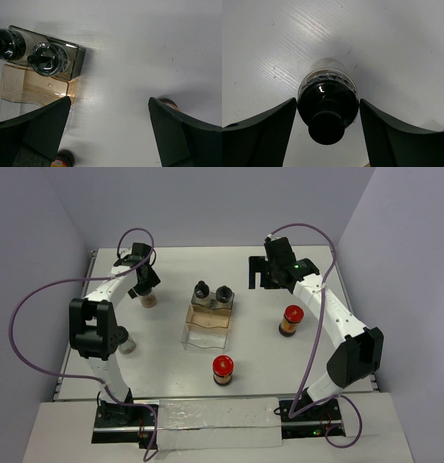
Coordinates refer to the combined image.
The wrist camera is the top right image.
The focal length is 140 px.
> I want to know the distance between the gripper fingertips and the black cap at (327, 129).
~2.2 in
